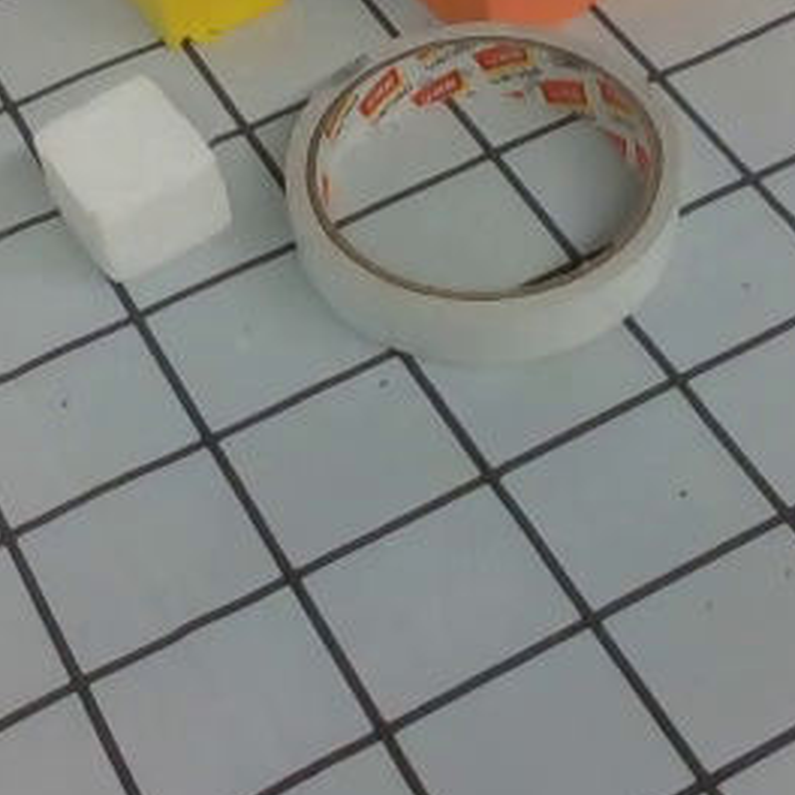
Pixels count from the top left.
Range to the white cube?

It's roughly 41.9 centimetres from the lens.

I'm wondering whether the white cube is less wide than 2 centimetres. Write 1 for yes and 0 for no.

0

